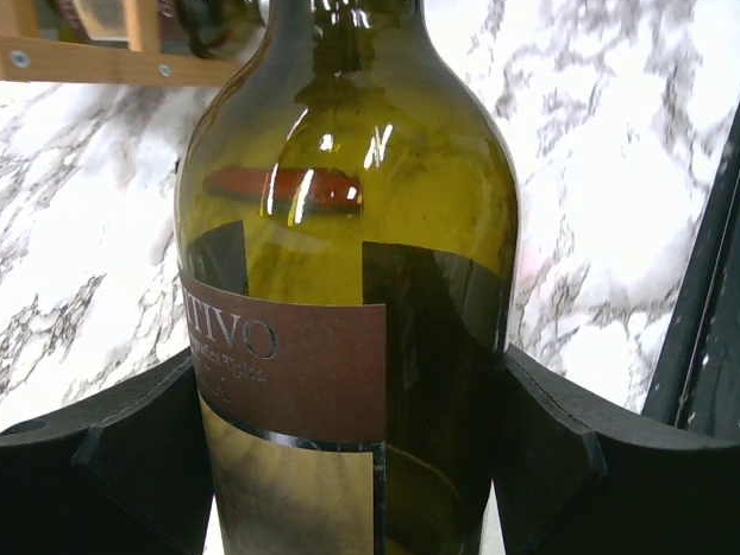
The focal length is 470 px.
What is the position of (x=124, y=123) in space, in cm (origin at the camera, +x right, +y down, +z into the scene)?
(-22.7, -14.3, 43.1)

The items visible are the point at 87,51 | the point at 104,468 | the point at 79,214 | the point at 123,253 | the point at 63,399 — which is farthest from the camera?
the point at 79,214

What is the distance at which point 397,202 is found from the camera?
0.249 feet

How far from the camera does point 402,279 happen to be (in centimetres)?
7.7

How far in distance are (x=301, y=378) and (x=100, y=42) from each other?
0.397 metres

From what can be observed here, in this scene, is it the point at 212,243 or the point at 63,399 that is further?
the point at 63,399

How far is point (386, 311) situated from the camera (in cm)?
7.6

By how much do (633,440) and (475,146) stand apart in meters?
0.054

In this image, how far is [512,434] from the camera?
106mm

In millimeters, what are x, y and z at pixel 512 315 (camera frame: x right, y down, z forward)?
(91, 24, 296)

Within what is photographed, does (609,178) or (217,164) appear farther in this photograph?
(609,178)

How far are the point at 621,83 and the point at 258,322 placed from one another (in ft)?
1.278

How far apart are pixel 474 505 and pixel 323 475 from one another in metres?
0.041

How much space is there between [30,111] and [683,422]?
1.977 ft

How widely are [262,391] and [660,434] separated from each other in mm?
63

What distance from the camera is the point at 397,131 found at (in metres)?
0.077

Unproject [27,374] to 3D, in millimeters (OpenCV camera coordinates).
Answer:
(-246, 70, 335)

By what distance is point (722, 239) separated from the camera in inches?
11.68

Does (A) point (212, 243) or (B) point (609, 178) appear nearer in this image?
(A) point (212, 243)

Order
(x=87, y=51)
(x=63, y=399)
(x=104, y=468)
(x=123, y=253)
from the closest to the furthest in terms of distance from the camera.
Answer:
(x=104, y=468), (x=87, y=51), (x=63, y=399), (x=123, y=253)

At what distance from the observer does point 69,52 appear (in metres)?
0.251

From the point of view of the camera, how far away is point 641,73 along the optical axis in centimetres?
36.1

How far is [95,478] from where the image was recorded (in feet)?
0.234
